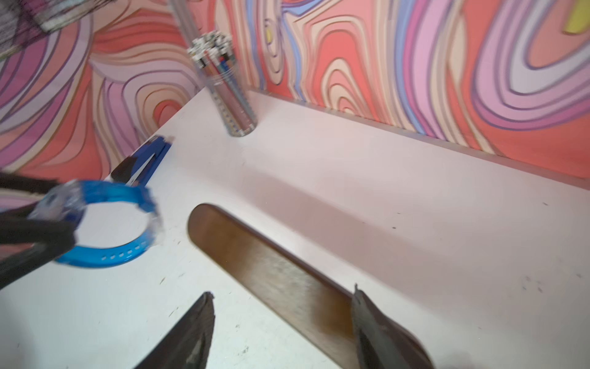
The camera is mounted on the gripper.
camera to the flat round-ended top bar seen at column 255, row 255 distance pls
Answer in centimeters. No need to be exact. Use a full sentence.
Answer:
The z-distance from the camera to the flat round-ended top bar seen at column 255, row 255 is 20 cm.
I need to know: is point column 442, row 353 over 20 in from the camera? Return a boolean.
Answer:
False
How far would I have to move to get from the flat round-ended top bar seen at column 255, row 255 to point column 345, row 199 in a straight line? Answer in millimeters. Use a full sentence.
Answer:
The flat round-ended top bar seen at column 255, row 255 and point column 345, row 199 sit about 236 mm from each other.
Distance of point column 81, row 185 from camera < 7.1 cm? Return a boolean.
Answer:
False
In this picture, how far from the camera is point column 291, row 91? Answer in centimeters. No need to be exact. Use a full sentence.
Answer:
Relative to the camera, point column 291, row 91 sits at a depth of 58 cm.
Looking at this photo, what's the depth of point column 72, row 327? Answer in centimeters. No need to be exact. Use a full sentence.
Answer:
In camera coordinates, point column 72, row 327 has a depth of 34 cm.
